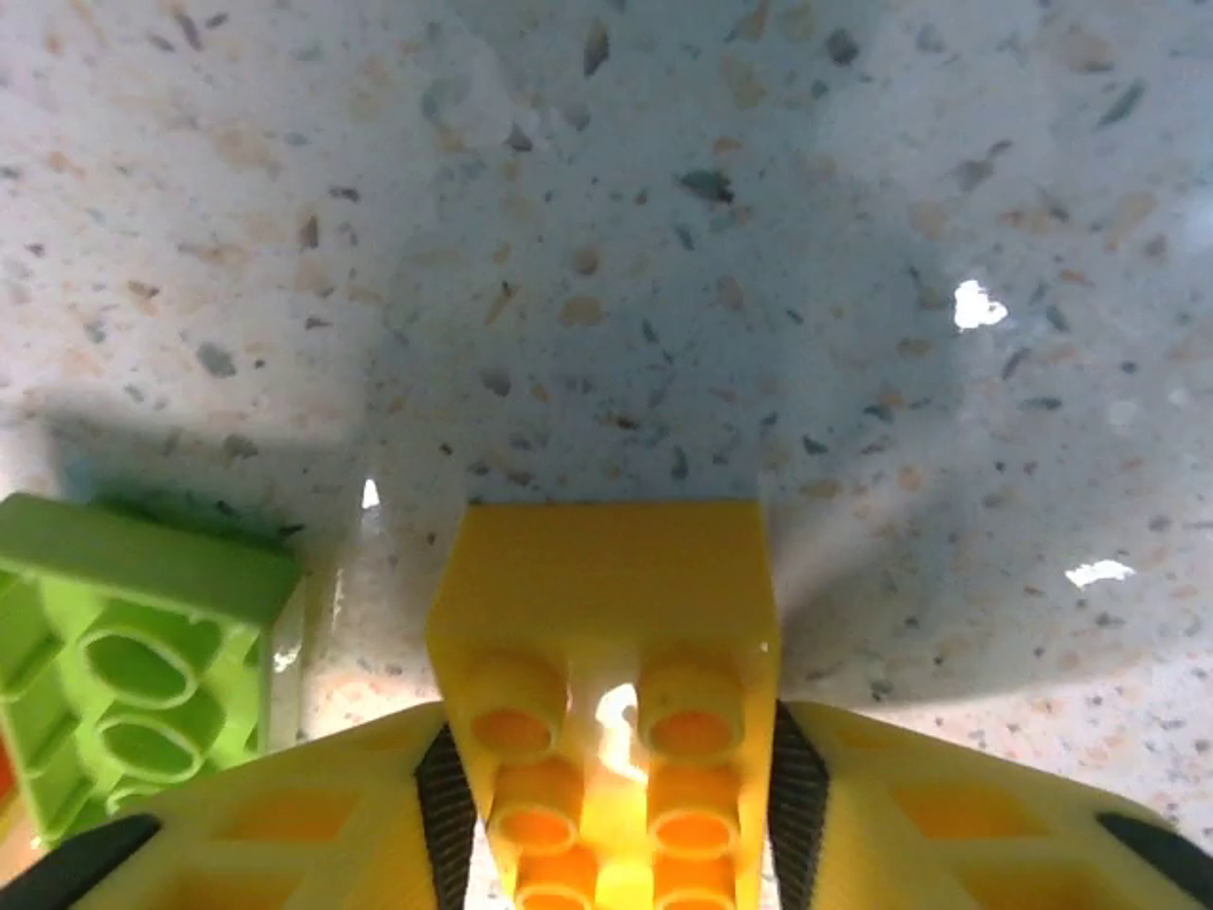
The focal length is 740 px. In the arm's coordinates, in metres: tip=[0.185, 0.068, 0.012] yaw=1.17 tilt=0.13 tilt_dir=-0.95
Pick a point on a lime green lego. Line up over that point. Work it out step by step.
Lime green lego: pixel (137, 624)
Going straight down, the gripper lands at: (620, 738)
Gap right in the picture ≈ -0.051 m
Gap up in the picture ≈ 0.023 m
Picture right, in the arm's axes = (cos(yaw), sin(yaw)) = (cos(1.17), sin(1.17)) = (0.390, 0.921)
Picture up, in the arm's axes = (-sin(yaw), cos(yaw)) = (-0.921, 0.390)
Move = gap right × picture right + gap up × picture up = -0.051 × (0.390, 0.921) + 0.023 × (-0.921, 0.390) = (-0.041, -0.038) m
Target = tip + move = (0.185, 0.068) + (-0.041, -0.038) = (0.144, 0.030) m
Length of the move = √((-0.041)² + (-0.038)²) = 0.056 m
Lined up before the move (within 0.02 m)? 0.056 ≥ 0.02, so no
